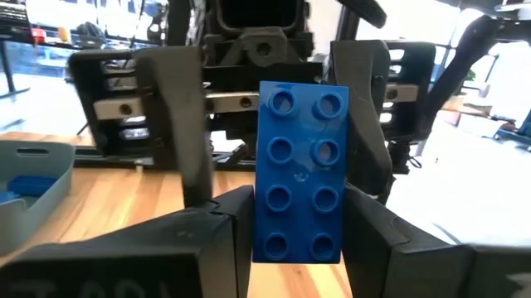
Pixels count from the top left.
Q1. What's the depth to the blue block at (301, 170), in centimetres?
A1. ~9.3 cm

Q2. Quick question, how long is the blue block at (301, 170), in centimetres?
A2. ~6.2 cm

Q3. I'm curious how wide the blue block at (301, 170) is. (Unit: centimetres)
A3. ~3.1 cm

